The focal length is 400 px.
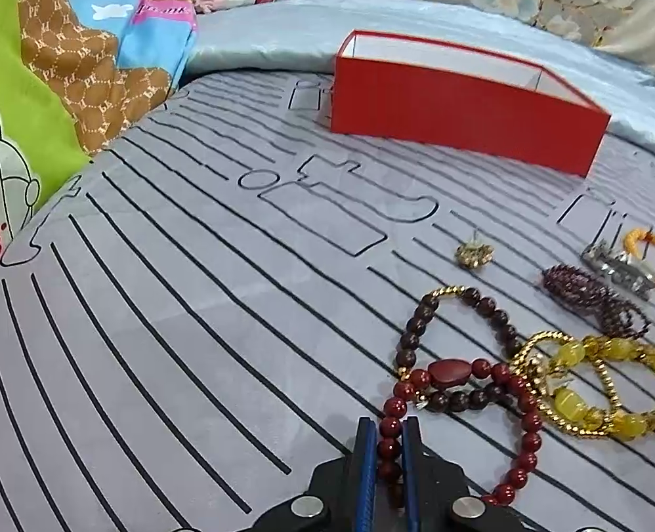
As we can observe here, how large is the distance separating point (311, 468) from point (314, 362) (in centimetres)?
4.2

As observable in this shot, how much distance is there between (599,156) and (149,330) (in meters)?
0.430

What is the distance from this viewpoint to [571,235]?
0.226 meters

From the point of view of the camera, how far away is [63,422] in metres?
0.122

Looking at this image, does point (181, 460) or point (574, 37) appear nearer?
point (181, 460)

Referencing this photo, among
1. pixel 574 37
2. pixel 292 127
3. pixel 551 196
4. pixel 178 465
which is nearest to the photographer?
pixel 178 465

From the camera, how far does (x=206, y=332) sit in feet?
0.518

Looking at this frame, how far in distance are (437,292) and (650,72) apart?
1378mm

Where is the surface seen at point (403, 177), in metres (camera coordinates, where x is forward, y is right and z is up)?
(0.260, 0.048, 0.059)

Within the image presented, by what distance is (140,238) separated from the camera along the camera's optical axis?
0.662ft

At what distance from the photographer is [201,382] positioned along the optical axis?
0.461ft

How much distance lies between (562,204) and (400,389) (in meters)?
0.207

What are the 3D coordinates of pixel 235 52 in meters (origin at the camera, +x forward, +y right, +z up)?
(0.438, -0.120, 0.263)

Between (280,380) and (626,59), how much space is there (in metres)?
1.421

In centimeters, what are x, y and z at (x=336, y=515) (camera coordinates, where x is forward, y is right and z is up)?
(7.1, 0.0, -5.1)

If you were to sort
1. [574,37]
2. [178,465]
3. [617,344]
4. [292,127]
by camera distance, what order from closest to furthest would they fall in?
[178,465], [617,344], [292,127], [574,37]

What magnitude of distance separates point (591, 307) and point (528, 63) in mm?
359

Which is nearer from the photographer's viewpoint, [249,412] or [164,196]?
[249,412]

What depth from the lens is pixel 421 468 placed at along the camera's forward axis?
0.086m

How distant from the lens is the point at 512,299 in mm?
179

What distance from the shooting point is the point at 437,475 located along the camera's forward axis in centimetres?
8.3

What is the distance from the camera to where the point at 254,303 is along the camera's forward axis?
171 millimetres

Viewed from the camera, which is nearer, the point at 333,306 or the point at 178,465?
the point at 178,465
